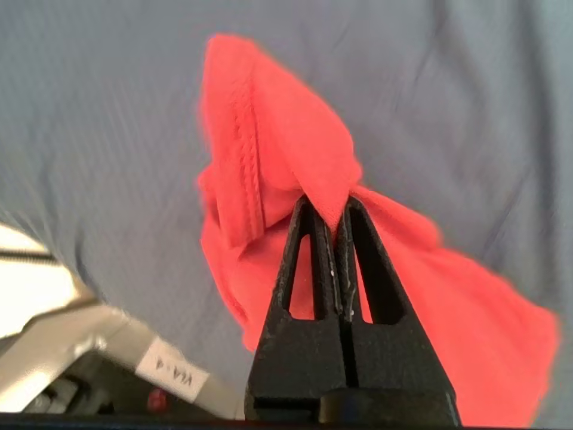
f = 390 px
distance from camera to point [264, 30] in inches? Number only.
11.1
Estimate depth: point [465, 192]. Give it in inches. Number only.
11.6
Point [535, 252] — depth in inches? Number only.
11.7
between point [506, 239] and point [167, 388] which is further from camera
point [167, 388]
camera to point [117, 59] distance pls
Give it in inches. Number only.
10.6
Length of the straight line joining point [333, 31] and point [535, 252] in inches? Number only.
9.2
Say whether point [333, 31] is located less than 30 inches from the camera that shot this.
Yep
